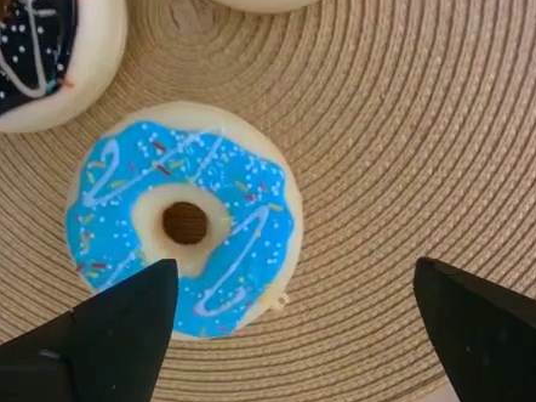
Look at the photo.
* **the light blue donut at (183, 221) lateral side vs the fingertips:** left
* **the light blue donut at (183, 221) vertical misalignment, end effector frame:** 0.2 centimetres up
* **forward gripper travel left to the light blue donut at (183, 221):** 3.8 centimetres
